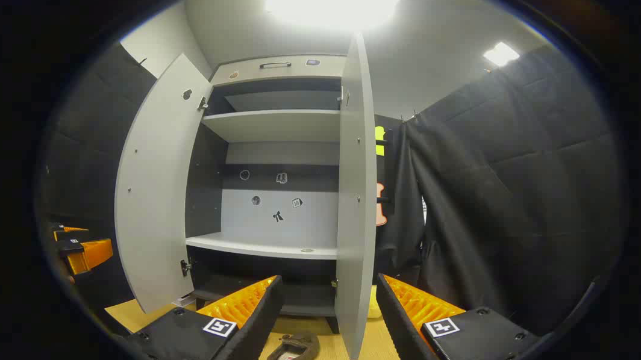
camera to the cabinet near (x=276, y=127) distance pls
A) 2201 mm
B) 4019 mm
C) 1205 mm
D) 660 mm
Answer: D
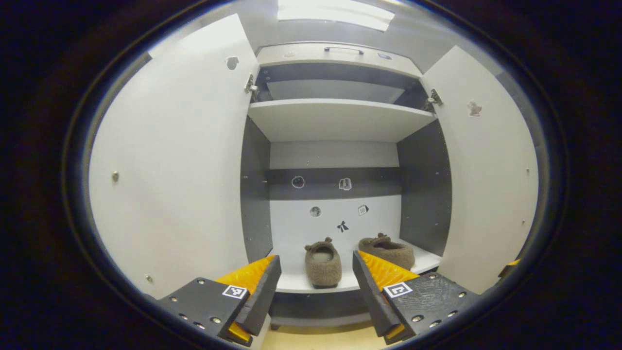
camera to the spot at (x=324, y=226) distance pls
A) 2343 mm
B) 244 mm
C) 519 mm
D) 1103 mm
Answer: C
